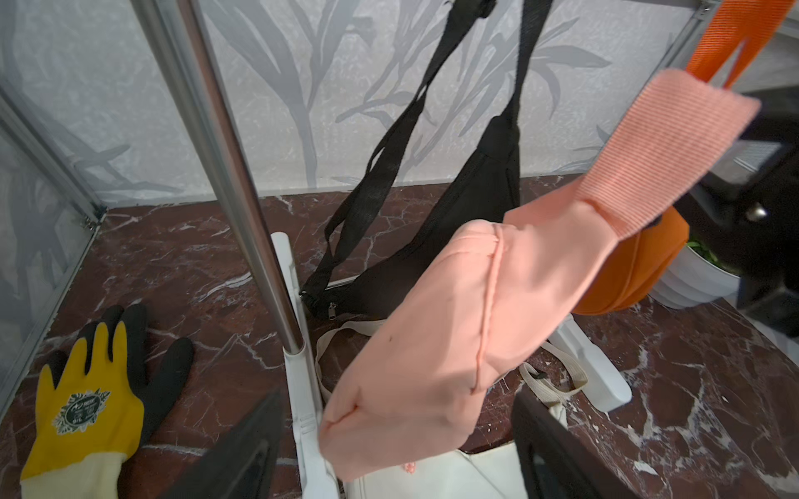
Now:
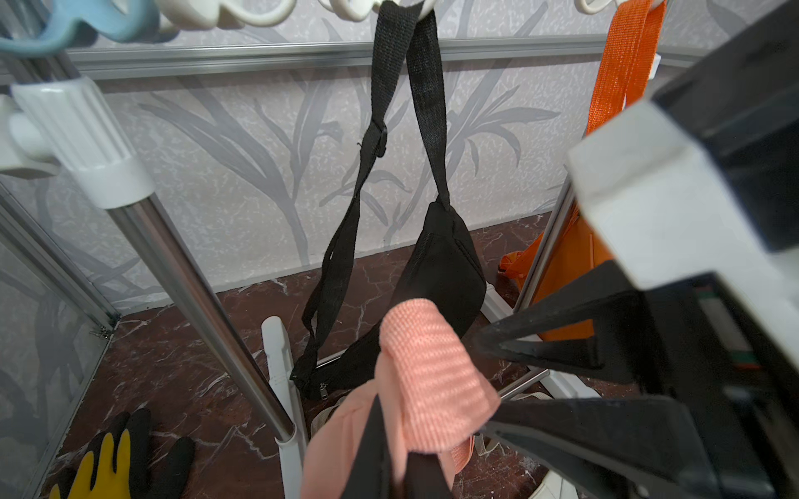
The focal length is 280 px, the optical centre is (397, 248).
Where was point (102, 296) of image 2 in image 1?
[85, 183]
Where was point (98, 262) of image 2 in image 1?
[80, 141]
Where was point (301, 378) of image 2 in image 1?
[311, 294]
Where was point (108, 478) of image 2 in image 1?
[104, 365]
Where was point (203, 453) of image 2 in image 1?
[203, 355]
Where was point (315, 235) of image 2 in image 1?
[326, 155]
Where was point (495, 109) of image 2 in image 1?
[545, 42]
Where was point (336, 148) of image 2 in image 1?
[364, 53]
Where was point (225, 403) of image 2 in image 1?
[226, 311]
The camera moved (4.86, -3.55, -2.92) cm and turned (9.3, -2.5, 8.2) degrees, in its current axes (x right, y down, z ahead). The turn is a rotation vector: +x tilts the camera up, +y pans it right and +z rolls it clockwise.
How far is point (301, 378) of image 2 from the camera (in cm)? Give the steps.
In image 1: (311, 294)
Lens distortion: small, but non-square pixels can throw off triangulation
Depth by eye ≈ 38.2 cm
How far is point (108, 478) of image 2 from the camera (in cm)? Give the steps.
In image 1: (104, 365)
Lens distortion: small, but non-square pixels can throw off triangulation
Depth by eye ≈ 32.9 cm
